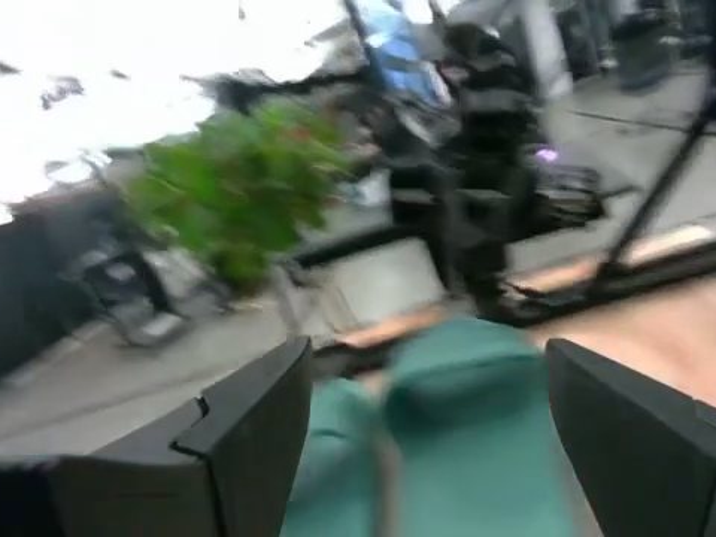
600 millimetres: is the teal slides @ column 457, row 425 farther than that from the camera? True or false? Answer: false
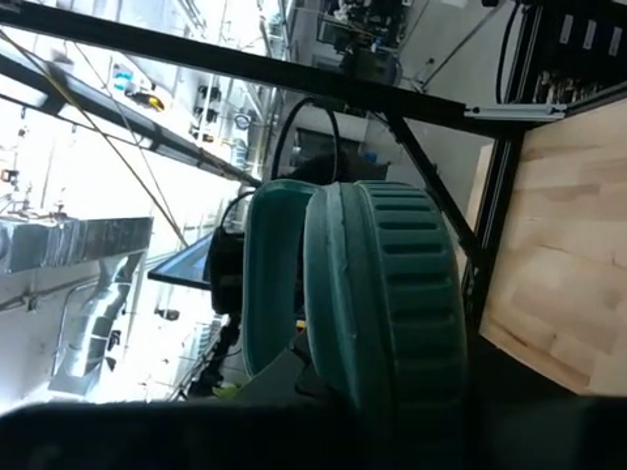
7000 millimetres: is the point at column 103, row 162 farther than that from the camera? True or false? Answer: false
